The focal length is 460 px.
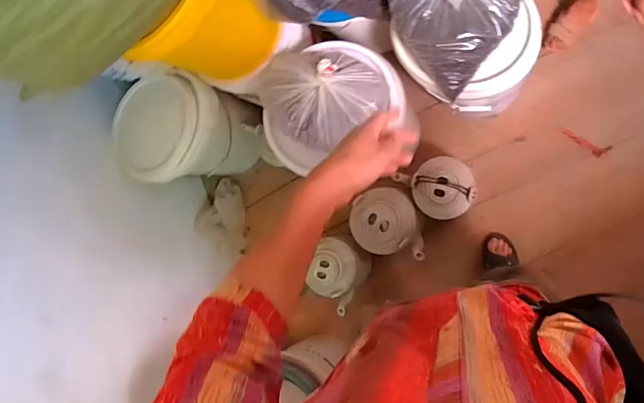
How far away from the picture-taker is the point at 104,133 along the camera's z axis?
126.5cm

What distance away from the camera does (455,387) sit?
291 millimetres

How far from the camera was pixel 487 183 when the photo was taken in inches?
48.22

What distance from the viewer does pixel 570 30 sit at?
115.3 cm

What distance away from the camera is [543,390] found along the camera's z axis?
26.0 cm

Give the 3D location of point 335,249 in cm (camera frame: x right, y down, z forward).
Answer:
(3.5, 13.0, 125.4)

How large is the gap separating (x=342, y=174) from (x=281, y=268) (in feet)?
0.356

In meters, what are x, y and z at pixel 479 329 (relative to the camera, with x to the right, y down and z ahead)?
(0.142, 0.114, 0.389)

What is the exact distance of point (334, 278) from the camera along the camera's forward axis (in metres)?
1.245

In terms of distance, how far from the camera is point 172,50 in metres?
0.886

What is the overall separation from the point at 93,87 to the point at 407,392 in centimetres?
122.8

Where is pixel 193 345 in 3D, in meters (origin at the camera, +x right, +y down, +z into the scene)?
(-0.110, 0.114, 0.361)

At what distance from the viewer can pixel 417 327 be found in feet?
1.404

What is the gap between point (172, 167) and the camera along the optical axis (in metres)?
1.234
